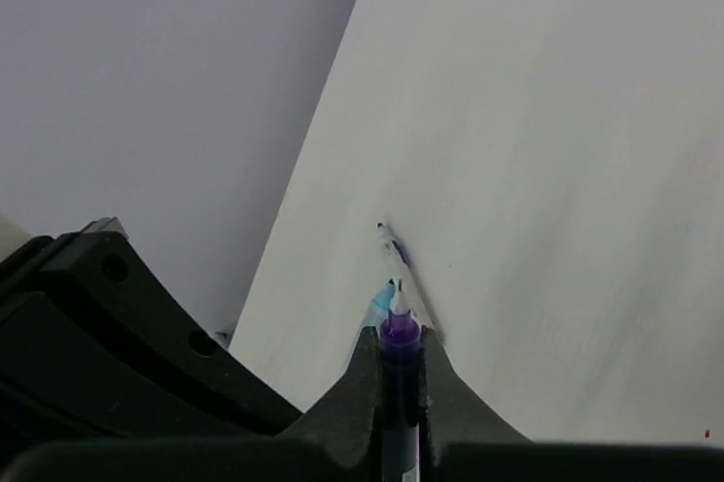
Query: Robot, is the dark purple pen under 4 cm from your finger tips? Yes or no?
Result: Yes.
